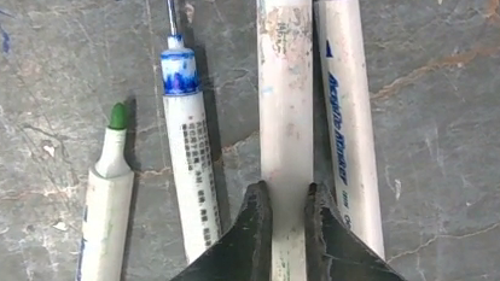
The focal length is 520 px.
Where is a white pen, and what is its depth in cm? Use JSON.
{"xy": [337, 10], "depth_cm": 14.4}
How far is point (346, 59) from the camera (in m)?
0.148
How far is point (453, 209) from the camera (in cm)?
17.0
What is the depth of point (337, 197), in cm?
16.4
